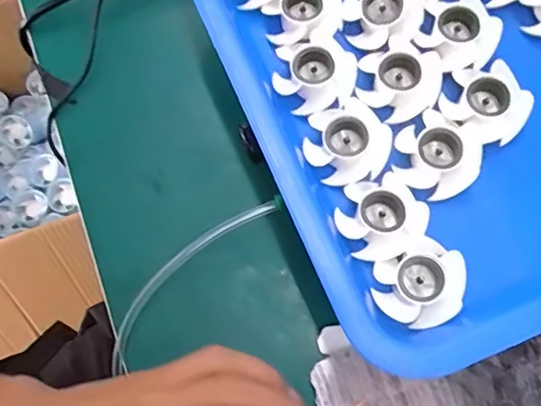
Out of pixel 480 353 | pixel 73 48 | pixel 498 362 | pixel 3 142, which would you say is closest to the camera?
pixel 480 353

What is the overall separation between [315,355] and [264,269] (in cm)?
6.3

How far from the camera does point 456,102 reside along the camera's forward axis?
28.9 centimetres

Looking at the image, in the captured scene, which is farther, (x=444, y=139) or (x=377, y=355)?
(x=444, y=139)

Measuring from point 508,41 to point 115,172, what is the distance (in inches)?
10.18

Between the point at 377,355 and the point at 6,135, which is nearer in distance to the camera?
the point at 377,355

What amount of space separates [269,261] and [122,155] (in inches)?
5.06

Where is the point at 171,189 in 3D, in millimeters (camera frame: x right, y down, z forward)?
(-66, -8, 360)

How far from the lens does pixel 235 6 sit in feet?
1.053

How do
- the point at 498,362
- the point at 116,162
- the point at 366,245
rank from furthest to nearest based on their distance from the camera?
1. the point at 116,162
2. the point at 498,362
3. the point at 366,245

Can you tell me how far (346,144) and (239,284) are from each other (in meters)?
0.118

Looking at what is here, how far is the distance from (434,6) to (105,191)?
0.236m

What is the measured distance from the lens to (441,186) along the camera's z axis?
0.889ft

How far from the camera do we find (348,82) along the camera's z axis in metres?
0.293

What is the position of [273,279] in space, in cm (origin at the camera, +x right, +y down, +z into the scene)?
(0.2, 4.9, 33.7)

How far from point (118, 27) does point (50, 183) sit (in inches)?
19.18

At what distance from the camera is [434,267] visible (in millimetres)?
250

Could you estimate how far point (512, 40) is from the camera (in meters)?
0.308

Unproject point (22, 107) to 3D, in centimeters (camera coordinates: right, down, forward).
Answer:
(-44.4, -16.8, 98.9)

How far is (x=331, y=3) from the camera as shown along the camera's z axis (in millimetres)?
304

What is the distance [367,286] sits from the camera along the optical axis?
0.264 m

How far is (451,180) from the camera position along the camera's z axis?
268 millimetres

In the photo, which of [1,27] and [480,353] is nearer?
[480,353]
